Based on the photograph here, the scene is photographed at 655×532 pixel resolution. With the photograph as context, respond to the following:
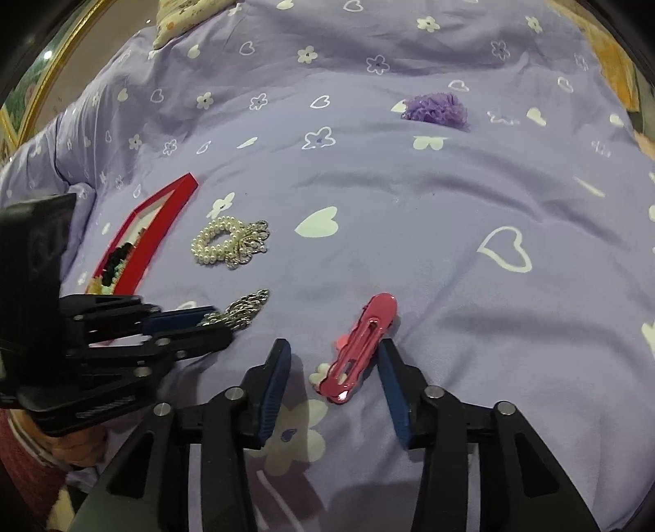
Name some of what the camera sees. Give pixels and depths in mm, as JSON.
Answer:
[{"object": "pink hair clip", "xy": [360, 348], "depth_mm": 115}]

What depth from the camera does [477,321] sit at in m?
0.11

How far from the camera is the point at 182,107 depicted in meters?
0.40

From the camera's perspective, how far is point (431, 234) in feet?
0.50

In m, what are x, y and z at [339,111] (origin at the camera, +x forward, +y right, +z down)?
(0.317, 0.011, -0.254)

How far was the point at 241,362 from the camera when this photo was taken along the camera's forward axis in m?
0.14

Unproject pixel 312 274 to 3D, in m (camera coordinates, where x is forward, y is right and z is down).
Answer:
(0.165, -0.013, -0.004)

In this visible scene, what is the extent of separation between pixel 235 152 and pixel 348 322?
0.35 m

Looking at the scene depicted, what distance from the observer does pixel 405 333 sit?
0.382 feet

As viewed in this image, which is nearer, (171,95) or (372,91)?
(372,91)

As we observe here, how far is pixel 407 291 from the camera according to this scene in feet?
0.43

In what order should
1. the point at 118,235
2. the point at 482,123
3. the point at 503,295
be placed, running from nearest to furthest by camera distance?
the point at 503,295
the point at 482,123
the point at 118,235

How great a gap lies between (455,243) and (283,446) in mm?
144

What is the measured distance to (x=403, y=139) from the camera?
220 millimetres

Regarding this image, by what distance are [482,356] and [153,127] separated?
0.73 metres

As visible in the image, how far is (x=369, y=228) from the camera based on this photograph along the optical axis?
174mm

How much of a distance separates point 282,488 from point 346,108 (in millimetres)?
427

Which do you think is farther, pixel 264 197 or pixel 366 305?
pixel 264 197
